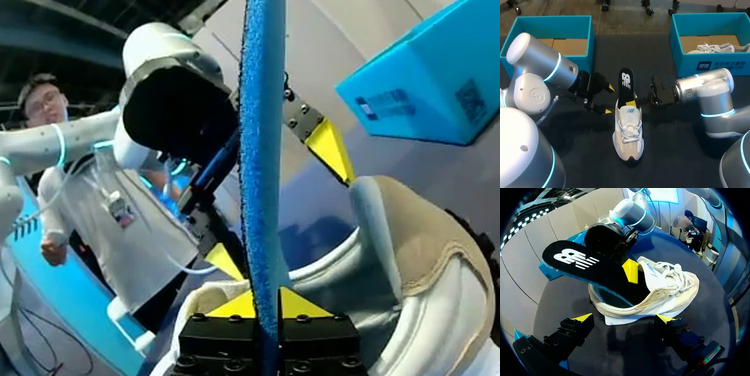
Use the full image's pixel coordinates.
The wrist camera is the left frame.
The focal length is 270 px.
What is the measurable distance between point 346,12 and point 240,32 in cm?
75.5

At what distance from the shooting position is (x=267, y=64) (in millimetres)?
62

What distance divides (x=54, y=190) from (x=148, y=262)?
0.415 m

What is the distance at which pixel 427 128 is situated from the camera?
30.3 cm

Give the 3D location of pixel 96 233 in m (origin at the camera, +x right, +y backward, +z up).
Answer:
(-0.522, -0.777, -0.148)

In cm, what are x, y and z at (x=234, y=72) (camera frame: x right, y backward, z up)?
(-12.4, -178.9, 83.5)

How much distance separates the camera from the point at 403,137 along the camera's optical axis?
1.336 feet

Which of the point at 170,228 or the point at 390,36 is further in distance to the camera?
the point at 390,36

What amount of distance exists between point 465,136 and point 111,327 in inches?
108.63

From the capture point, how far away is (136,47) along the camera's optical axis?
0.291 meters

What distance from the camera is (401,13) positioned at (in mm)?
1437

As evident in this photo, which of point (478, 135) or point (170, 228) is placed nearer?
point (478, 135)

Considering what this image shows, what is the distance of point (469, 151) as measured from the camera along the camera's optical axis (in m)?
0.223

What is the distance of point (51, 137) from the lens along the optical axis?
0.461 m

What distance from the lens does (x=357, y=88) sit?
44.2cm

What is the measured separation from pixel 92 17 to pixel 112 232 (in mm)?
4887

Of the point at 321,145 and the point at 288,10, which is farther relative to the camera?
the point at 288,10
